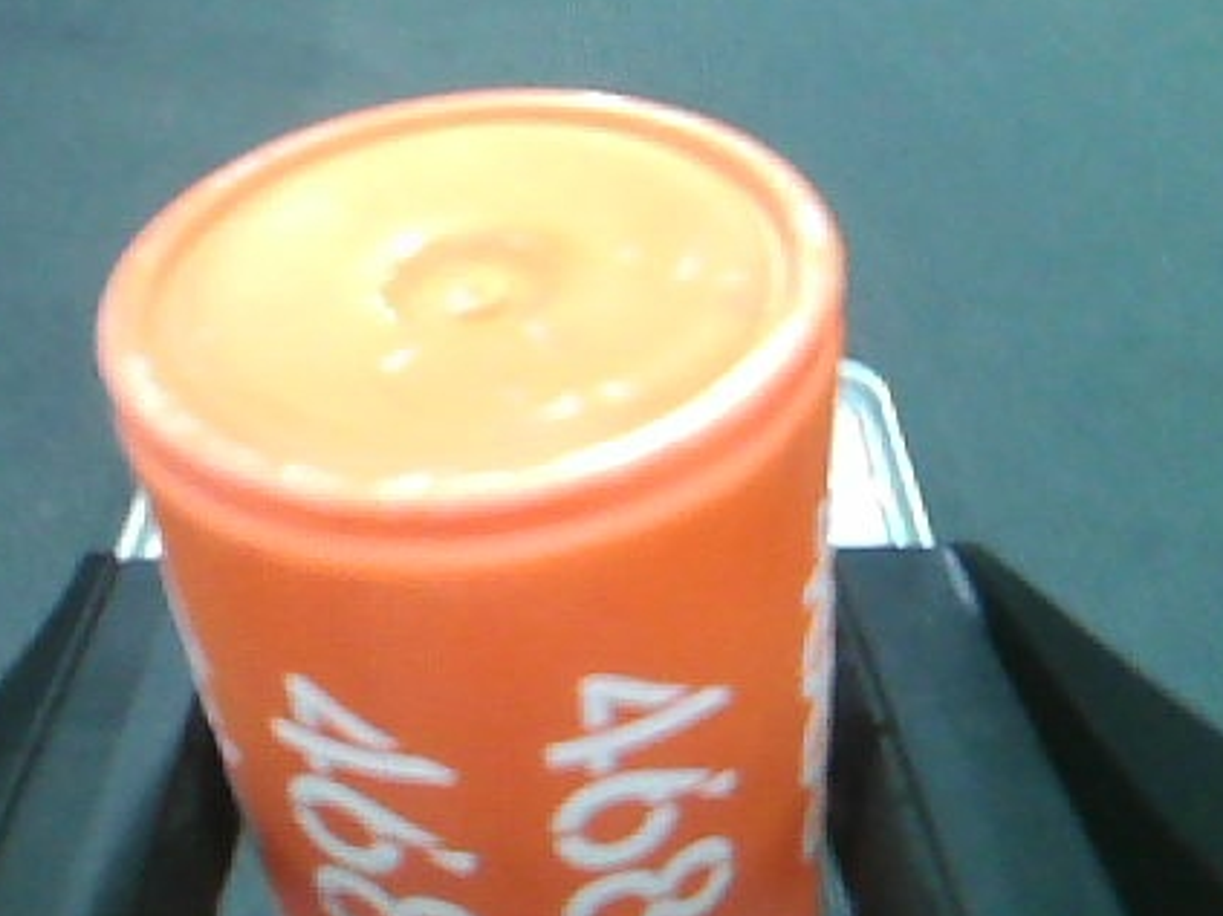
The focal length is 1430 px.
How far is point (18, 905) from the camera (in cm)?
7.3
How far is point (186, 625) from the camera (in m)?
0.083
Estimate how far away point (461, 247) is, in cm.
8.9
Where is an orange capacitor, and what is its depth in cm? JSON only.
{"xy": [490, 567], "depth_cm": 7.0}
